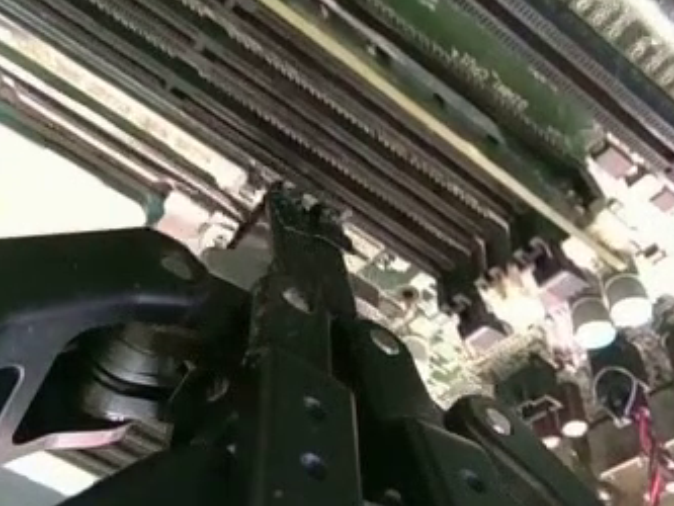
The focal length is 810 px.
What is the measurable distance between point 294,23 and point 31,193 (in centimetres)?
6.5

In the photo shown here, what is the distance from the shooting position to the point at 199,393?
0.109m

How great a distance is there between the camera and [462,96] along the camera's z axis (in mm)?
153

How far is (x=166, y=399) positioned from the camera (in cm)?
10.9

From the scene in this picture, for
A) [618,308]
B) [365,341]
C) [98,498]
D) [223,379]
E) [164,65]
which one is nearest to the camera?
[98,498]

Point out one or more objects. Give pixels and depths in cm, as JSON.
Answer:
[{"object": "cpu", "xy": [67, 187], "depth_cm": 15.9}]

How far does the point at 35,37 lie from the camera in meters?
0.144

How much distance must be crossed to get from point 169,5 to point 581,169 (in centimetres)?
8.4

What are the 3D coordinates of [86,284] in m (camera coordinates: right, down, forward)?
(-0.030, 0.004, 0.094)

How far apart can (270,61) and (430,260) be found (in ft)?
0.184

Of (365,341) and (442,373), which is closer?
(365,341)

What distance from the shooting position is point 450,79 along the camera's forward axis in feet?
0.494

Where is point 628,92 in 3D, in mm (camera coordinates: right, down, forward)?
(48, -27, 141)

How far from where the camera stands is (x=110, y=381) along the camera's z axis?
10.4cm

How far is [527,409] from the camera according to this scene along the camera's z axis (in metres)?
0.199

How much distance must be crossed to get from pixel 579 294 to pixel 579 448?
4.9 centimetres

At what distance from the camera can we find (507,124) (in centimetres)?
15.7

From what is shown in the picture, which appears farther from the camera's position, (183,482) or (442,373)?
(442,373)
